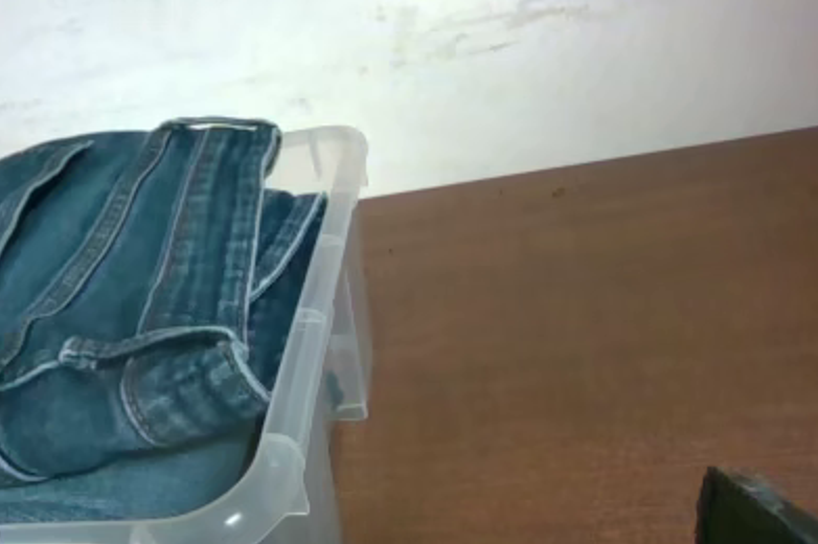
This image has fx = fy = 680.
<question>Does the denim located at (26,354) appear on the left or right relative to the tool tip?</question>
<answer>left</answer>
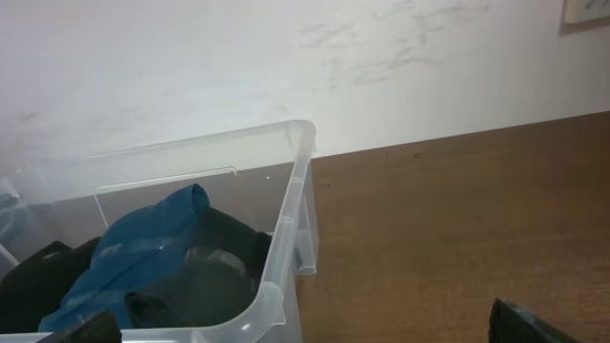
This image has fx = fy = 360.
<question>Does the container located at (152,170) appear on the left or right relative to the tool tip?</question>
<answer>left</answer>
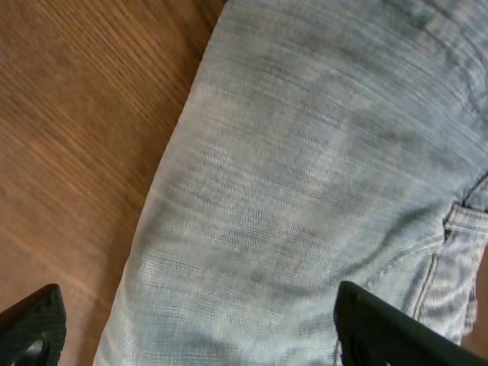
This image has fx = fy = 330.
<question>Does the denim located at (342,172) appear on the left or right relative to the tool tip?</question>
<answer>right</answer>
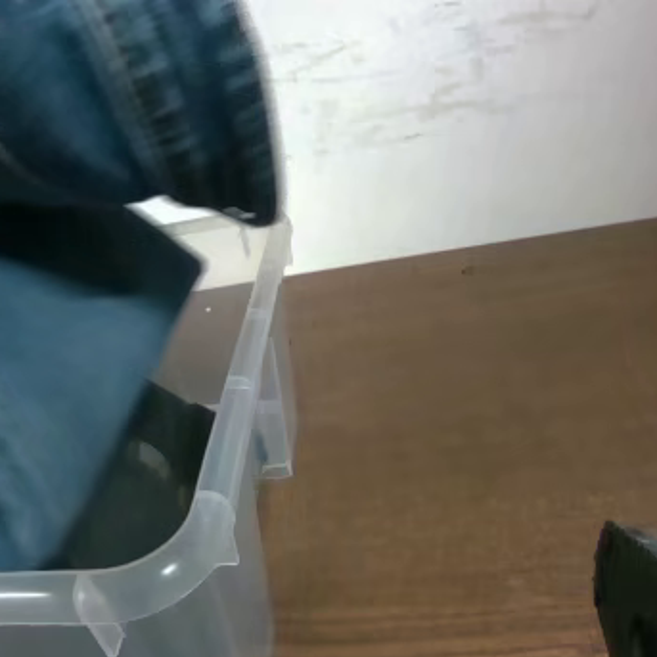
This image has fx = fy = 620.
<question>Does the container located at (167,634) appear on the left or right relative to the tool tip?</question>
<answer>left</answer>
